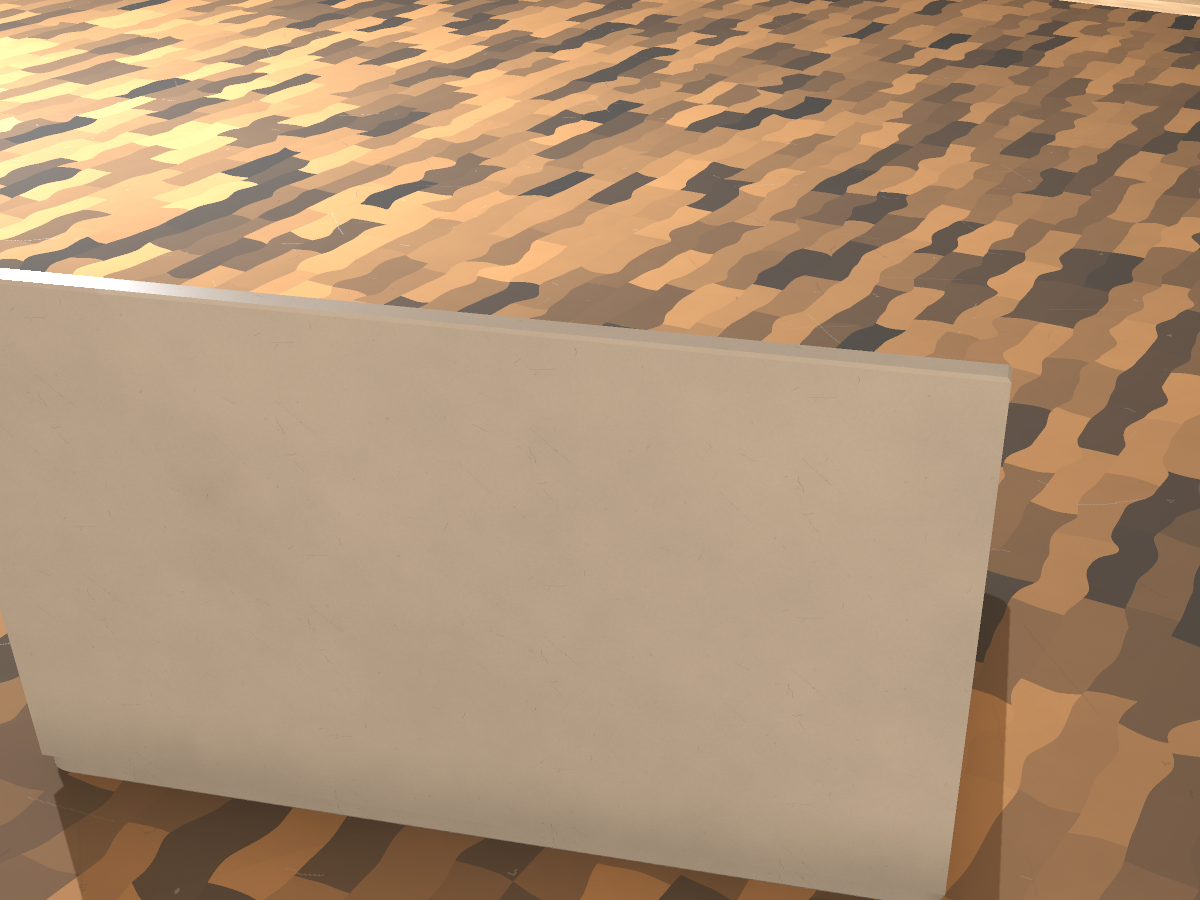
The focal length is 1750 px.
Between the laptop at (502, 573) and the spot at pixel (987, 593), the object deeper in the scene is the spot at pixel (987, 593).
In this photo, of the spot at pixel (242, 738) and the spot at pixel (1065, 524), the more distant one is the spot at pixel (1065, 524).
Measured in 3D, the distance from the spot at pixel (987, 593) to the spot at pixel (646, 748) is 9.4 inches.
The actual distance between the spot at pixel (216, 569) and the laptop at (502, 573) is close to 3.6 inches.
